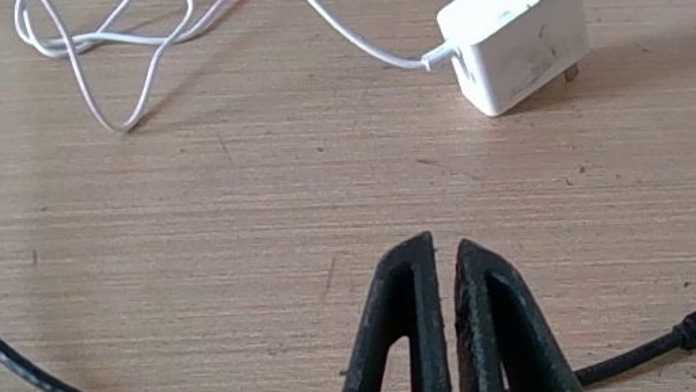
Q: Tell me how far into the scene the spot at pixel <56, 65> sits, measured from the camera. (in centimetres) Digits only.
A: 43.3
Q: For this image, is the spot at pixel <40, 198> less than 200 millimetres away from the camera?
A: nope
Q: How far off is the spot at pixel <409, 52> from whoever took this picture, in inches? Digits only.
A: 16.9
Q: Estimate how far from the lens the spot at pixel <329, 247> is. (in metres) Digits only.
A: 0.340
